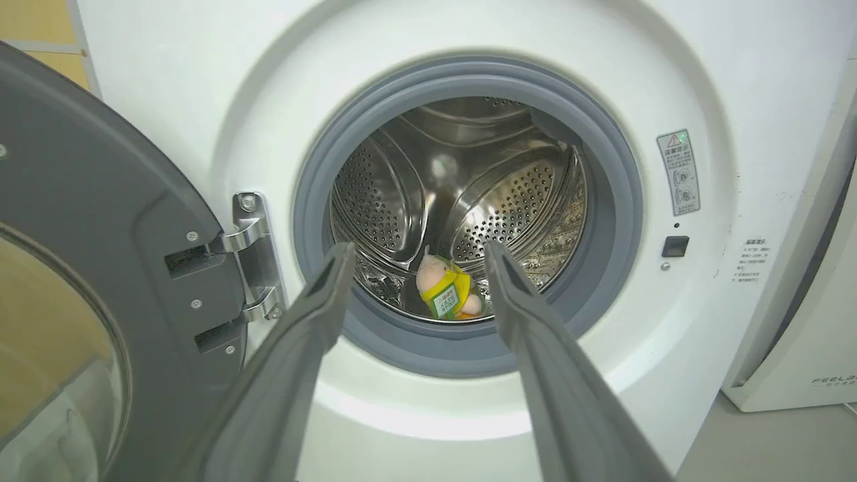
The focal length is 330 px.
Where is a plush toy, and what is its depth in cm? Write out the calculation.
Pixel: (444, 283)
Edges: (421, 296), (466, 274)
Size in pixels = √((466 - 421)² + (296 - 274)²) = 50 px
Real size ≈ 7.9 cm
Depth = focal length · real size / size in pixels = 330 · 7.9 / 50 = 52.1 cm
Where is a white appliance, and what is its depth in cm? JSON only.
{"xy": [688, 88], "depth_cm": 26.0}
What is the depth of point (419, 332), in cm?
44.8
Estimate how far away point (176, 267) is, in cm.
26.1
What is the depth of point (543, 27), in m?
0.250
